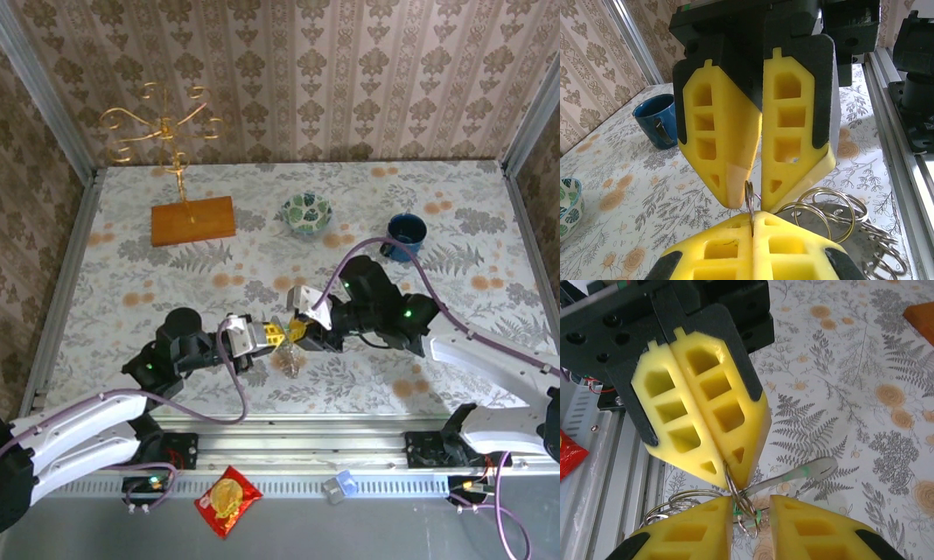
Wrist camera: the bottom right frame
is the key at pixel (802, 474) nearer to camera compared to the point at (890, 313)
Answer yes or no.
yes
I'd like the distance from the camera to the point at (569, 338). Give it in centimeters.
approximately 8.9 centimeters
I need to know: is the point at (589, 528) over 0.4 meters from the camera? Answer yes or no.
no
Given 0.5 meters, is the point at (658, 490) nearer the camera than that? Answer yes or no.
yes
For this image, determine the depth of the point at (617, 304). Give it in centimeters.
approximately 8.5 centimeters
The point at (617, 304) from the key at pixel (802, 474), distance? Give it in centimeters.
approximately 24.4 centimeters
